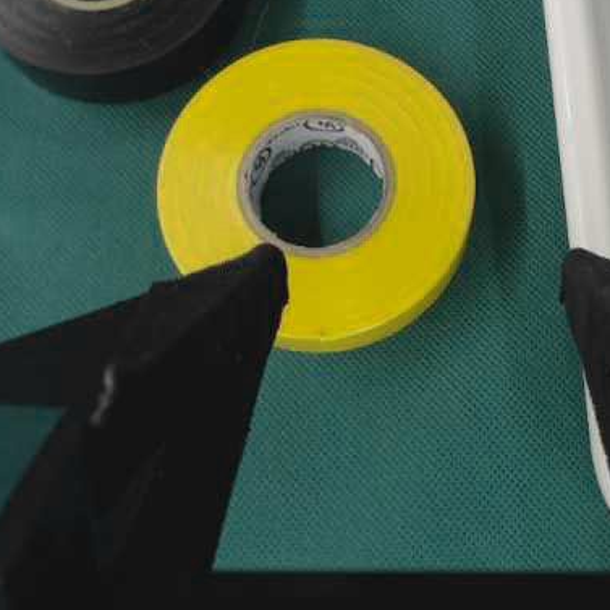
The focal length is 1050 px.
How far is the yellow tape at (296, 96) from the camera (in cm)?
24.9
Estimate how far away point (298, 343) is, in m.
0.236
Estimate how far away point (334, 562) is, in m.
0.237
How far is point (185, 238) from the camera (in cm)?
23.9
